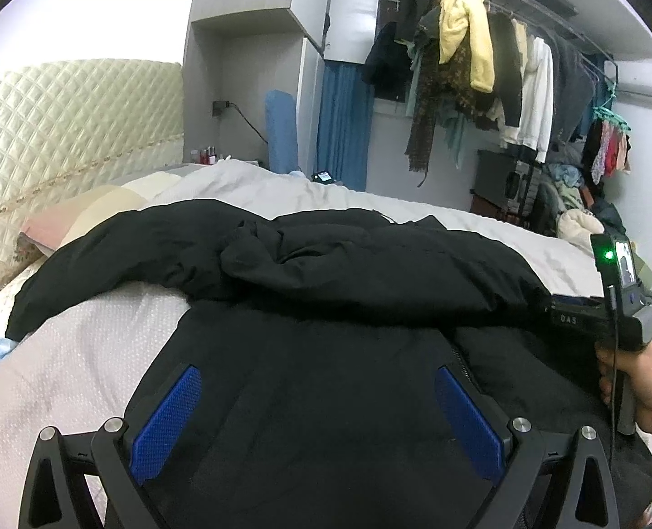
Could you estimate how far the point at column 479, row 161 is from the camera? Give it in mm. 2057
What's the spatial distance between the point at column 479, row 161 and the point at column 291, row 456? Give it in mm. 2564
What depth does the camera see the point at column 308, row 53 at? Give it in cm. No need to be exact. 122
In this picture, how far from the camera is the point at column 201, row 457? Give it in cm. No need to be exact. 13
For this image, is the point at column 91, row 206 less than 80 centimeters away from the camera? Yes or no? yes
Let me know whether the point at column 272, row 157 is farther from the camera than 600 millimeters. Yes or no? yes
